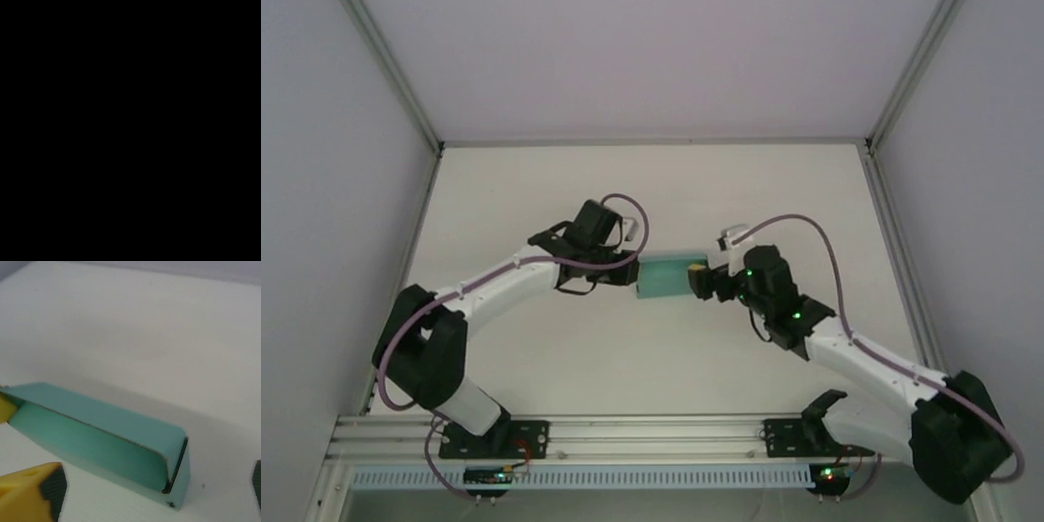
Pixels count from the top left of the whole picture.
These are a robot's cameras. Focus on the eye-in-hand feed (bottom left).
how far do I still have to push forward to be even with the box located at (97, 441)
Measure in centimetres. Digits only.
5.5
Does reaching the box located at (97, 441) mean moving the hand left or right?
left
